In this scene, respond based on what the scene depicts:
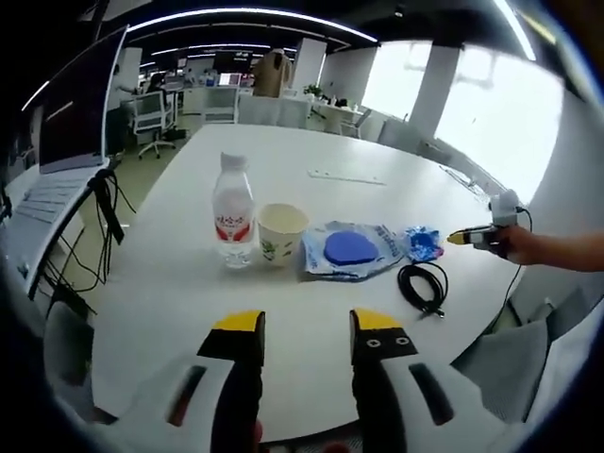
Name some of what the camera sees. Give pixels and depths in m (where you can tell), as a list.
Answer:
- blue tissue pack [422,243]: 0.418 m
- paper cup [281,232]
- water bottle [233,211]
- stand [108,211]
- blue lid [347,251]: 0.356 m
- white table [171,283]: 0.238 m

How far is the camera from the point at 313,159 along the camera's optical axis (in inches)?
28.17

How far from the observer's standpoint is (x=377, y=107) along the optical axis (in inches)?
146.51

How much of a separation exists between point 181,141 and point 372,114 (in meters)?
3.923

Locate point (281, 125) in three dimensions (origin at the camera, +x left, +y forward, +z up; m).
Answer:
(0.165, 1.139, 0.633)

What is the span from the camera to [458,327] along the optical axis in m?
0.265

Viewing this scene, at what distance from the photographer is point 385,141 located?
227.0 cm

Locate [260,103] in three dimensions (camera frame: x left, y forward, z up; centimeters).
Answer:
(29.4, 103.7, 75.1)

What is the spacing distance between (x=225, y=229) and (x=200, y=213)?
178mm

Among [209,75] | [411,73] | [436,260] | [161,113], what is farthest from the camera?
[209,75]

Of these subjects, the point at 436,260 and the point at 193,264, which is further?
the point at 436,260

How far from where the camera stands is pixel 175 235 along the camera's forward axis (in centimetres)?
30.7

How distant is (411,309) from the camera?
0.960ft

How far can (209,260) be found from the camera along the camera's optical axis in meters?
0.289

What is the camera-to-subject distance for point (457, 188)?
3.351 ft

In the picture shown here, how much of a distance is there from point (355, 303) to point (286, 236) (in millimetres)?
149

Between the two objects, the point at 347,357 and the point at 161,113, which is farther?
the point at 161,113

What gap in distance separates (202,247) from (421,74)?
13.694ft
